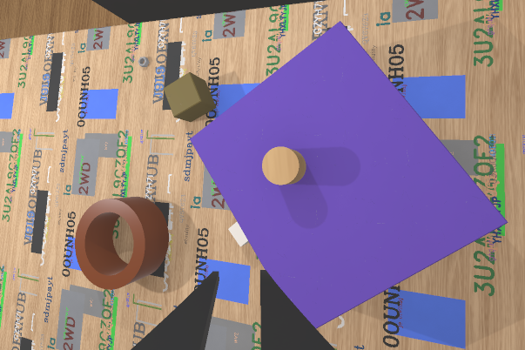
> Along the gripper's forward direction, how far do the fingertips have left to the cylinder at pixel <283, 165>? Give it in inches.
Approximately 5.2 inches.
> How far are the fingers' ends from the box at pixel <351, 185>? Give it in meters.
Approximately 0.163 meters.
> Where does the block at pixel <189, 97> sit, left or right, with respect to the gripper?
Left.
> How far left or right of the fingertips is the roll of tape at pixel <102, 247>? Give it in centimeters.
Left: 20.1 centimeters.
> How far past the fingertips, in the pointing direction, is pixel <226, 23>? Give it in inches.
Approximately 12.6 inches.
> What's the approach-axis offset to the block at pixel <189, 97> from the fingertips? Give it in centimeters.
Approximately 26.7 centimeters.
